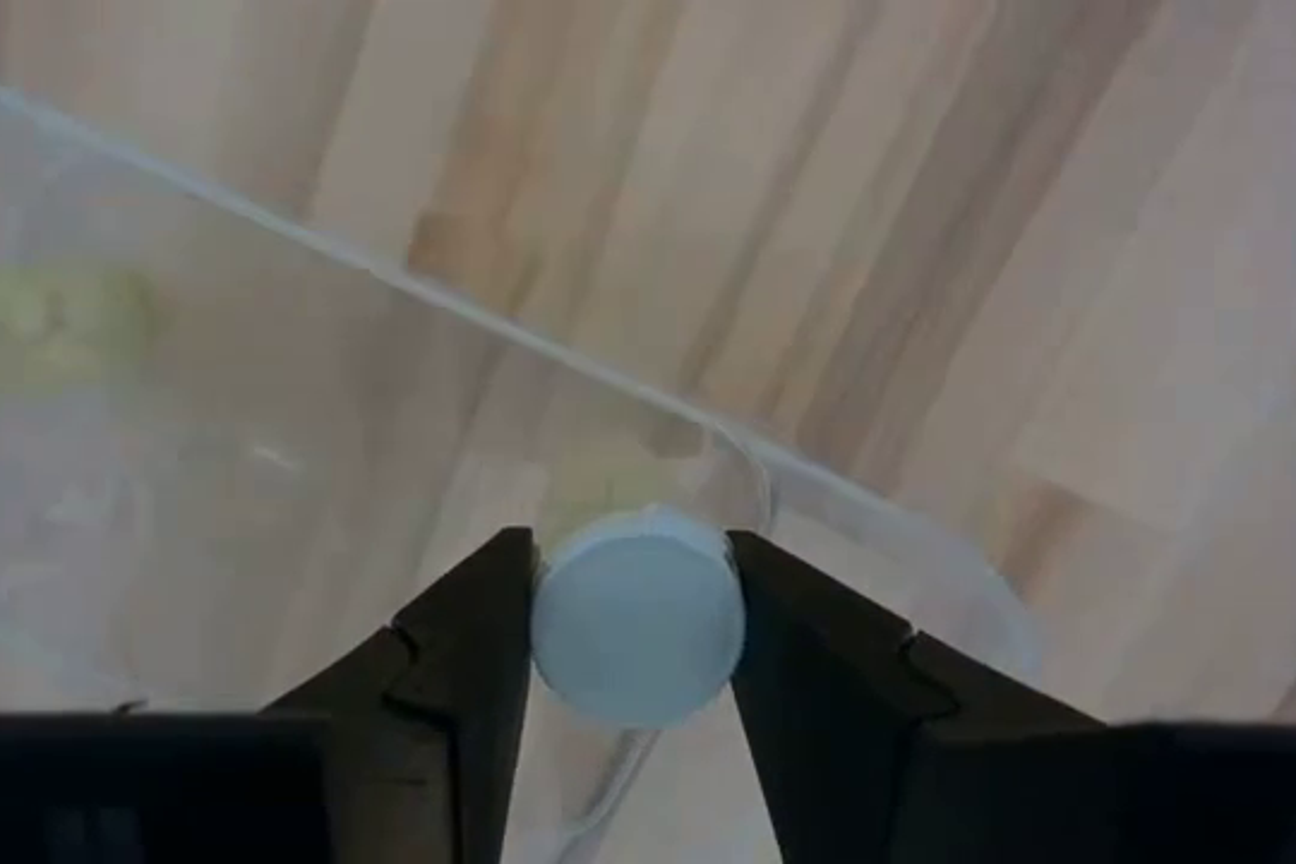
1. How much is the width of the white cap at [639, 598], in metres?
0.025
